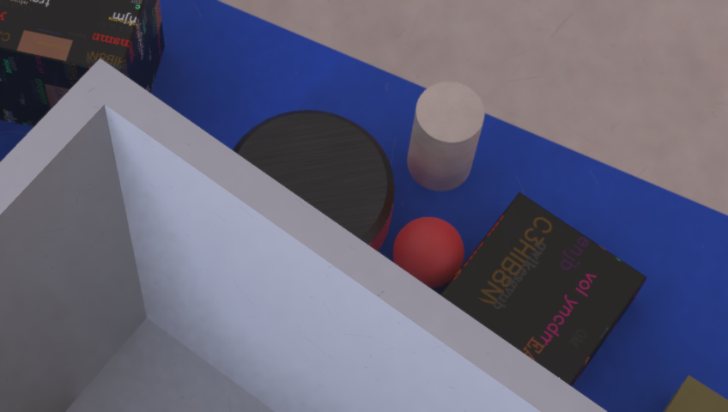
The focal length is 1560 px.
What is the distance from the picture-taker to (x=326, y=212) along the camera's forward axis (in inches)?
29.87

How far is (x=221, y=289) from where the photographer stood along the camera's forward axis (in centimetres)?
65.2

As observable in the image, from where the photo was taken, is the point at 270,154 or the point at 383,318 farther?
the point at 270,154

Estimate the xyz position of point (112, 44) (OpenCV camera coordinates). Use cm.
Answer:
(-11.9, -7.7, 74.3)

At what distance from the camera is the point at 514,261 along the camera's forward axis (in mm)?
760

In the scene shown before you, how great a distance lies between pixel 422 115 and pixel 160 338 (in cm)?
16.8

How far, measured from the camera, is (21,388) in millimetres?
672

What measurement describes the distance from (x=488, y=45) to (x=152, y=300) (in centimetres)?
108.9

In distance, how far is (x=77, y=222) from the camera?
0.614m

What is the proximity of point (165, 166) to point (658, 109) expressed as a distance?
4.072 ft

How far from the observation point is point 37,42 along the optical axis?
0.741m

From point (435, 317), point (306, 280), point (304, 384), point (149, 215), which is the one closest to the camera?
point (435, 317)

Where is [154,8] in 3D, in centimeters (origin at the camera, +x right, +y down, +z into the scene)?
(-10.5, -9.9, 78.2)

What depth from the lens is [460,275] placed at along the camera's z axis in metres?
0.755

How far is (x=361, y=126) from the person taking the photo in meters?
0.819

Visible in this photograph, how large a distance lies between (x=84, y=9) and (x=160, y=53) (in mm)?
82

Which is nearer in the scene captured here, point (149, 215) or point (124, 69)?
point (149, 215)
